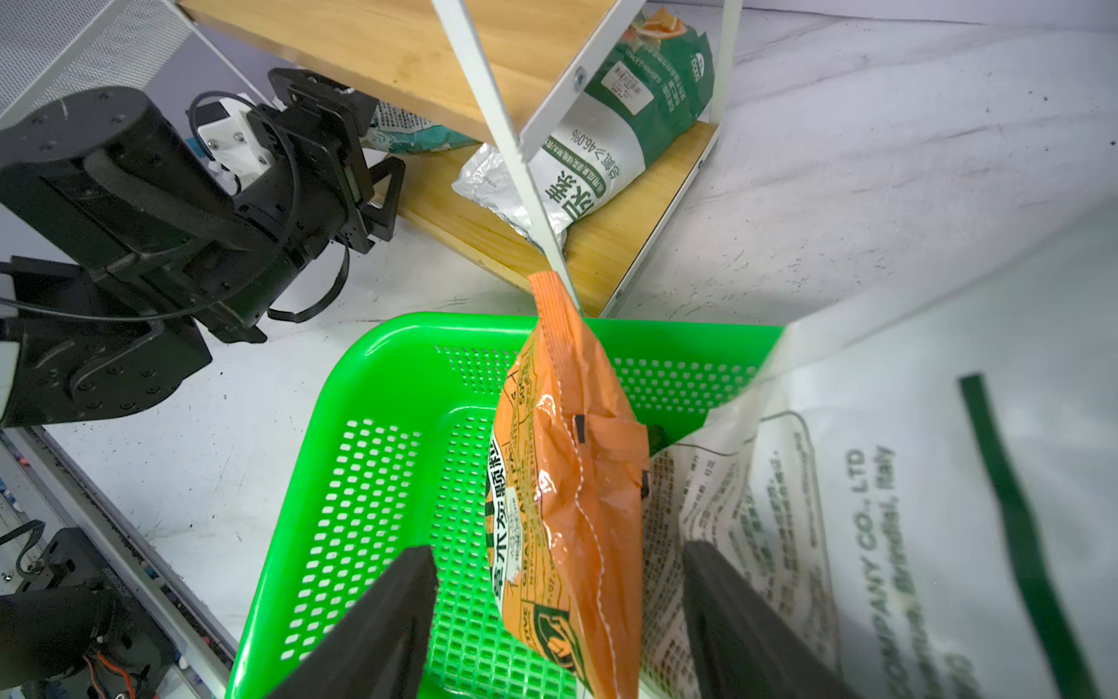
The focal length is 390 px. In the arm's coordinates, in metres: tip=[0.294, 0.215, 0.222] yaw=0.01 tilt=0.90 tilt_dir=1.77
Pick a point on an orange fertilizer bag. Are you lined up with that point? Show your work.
Orange fertilizer bag: at (569, 472)
Where the gripper would land if lowered vertically: (581, 555)
Offset right in the image ≈ -0.004 m
Offset up in the image ≈ 0.025 m
Image right, in the arm's axes = (cos(yaw), sin(yaw)) = (cos(0.01), sin(0.01)) = (1.000, 0.010)
Image up, in the arm's axes = (-sin(yaw), cos(yaw)) = (-0.010, 1.000)
Move = offset right × image right + offset up × image up = -0.004 × (1.000, 0.010) + 0.025 × (-0.010, 1.000) = (-0.004, 0.025) m
New position = tip + move = (0.294, 0.215) + (-0.004, 0.025) = (0.290, 0.240) m
Length of the move = √((-0.004)² + 0.025²) = 0.025 m
Lined up (within 0.02 m)? 0.025 ≥ 0.02, so no
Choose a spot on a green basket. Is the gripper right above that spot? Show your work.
Green basket: at (375, 484)
Where the gripper would land if lowered vertically: (581, 555)
Offset right in the image ≈ -0.167 m
Offset up in the image ≈ 0.034 m
Image right, in the arm's axes = (cos(yaw), sin(yaw)) = (cos(0.01), sin(0.01)) = (1.000, 0.010)
Image up, in the arm's axes = (-sin(yaw), cos(yaw)) = (-0.010, 1.000)
Move = offset right × image right + offset up × image up = -0.167 × (1.000, 0.010) + 0.034 × (-0.010, 1.000) = (-0.167, 0.032) m
New position = tip + move = (0.294, 0.215) + (-0.167, 0.032) = (0.127, 0.247) m
Length of the move = √((-0.167)² + 0.032²) = 0.170 m
Lined up (within 0.02 m)? 0.170 ≥ 0.02, so no
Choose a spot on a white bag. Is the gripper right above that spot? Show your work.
White bag: at (906, 515)
Where the gripper would land if lowered vertically: (581, 555)
Offset right in the image ≈ 0.064 m
Offset up in the image ≈ 0.009 m
Image right, in the arm's axes = (cos(yaw), sin(yaw)) = (cos(0.01), sin(0.01)) = (1.000, 0.010)
Image up, in the arm's axes = (-sin(yaw), cos(yaw)) = (-0.010, 1.000)
Move = offset right × image right + offset up × image up = 0.064 × (1.000, 0.010) + 0.009 × (-0.010, 1.000) = (0.064, 0.010) m
New position = tip + move = (0.294, 0.215) + (0.064, 0.010) = (0.358, 0.225) m
Length of the move = √(0.064² + 0.010²) = 0.065 m
Lined up (within 0.02 m)? 0.065 ≥ 0.02, so no
